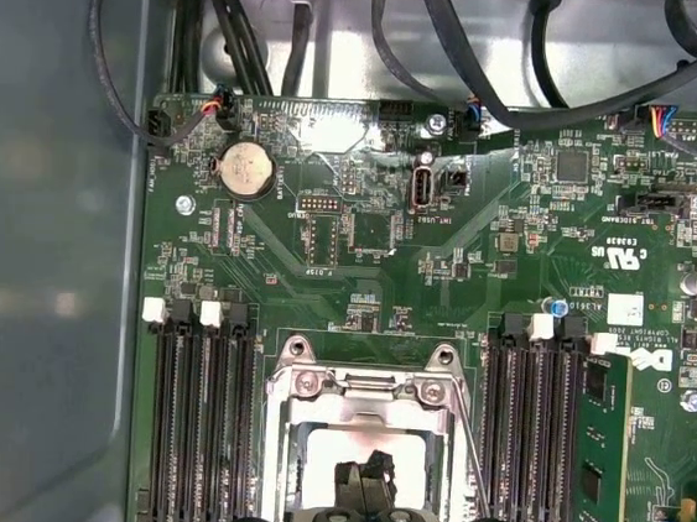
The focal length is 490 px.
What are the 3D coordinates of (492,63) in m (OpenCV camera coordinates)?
(0.059, -0.082, 0.208)

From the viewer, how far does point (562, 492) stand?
0.18 m

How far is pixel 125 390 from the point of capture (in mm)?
181

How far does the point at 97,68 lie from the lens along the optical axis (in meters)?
0.15

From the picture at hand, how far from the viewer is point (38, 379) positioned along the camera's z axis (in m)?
0.13

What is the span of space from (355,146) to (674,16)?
4.81 inches

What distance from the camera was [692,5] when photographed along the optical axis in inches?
8.27

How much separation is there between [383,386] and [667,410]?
109 millimetres

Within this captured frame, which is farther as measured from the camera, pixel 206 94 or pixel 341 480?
pixel 206 94

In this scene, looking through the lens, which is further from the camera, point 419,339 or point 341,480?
point 419,339

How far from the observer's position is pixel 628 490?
18.5cm

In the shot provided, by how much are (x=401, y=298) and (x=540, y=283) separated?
53 mm

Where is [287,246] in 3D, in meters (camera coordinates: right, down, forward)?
(-0.023, -0.005, 0.190)

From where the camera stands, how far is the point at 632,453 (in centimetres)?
18.6

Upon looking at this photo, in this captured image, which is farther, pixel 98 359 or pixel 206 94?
pixel 206 94

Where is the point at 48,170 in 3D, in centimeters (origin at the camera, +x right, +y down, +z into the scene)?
(-8.3, -2.5, 13.4)

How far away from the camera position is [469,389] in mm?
185

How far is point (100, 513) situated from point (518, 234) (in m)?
0.19

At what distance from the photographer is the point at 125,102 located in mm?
177

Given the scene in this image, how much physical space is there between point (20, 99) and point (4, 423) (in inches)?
3.23

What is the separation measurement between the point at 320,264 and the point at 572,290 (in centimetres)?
9.7
